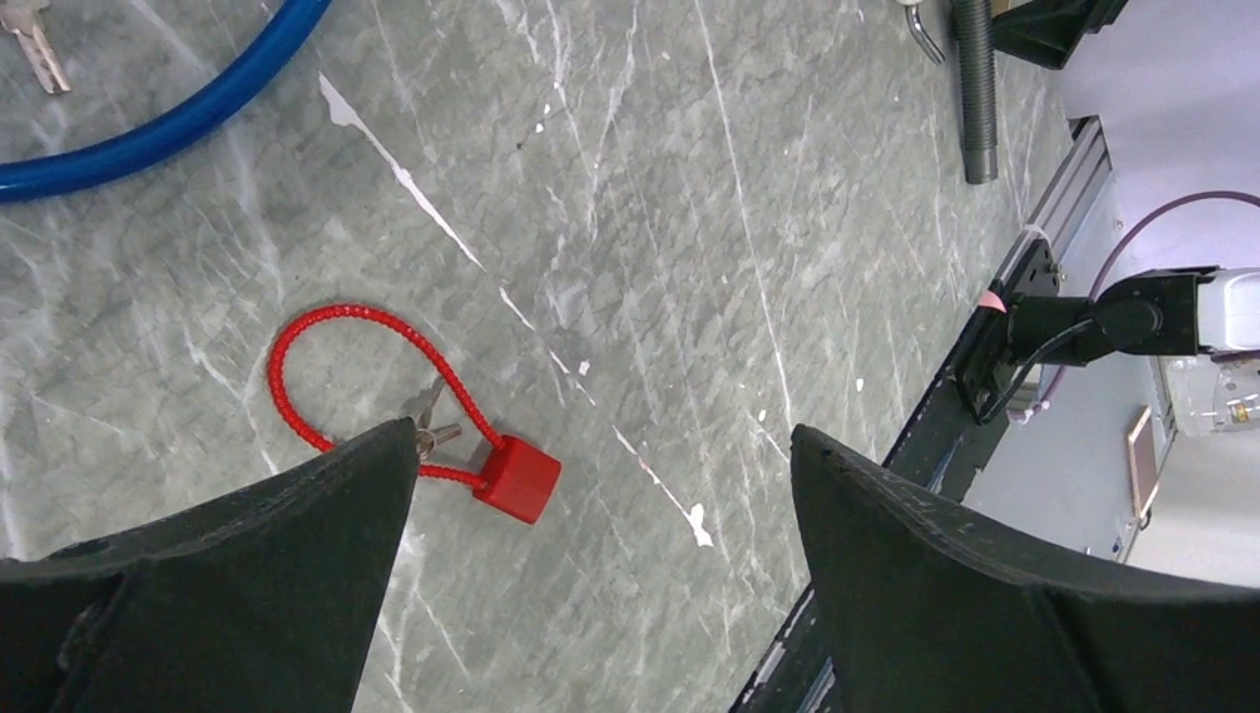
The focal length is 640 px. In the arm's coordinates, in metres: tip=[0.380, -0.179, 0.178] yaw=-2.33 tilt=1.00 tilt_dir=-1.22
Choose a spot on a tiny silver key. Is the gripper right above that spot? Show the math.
Tiny silver key: at (33, 42)
Where the gripper would land: (402, 386)
Offset right in the image: about -0.119 m
Offset up in the image: about 0.117 m
Image right, in the arm's axes = (cos(yaw), sin(yaw)) = (cos(-2.33), sin(-2.33)) = (-0.688, -0.725)
Image up, in the arm's axes = (-sin(yaw), cos(yaw)) = (0.725, -0.688)
Move = offset right * image right + offset up * image up = -0.119 * (-0.688, -0.725) + 0.117 * (0.725, -0.688) = (0.167, 0.006) m
Goal = tip + move = (0.380, -0.179) + (0.167, 0.006) = (0.547, -0.173) m
Distance to move = sqrt(0.167^2 + 0.006^2) = 0.167 m
Lined up (within 0.02 m)? 0.167 >= 0.02, so no
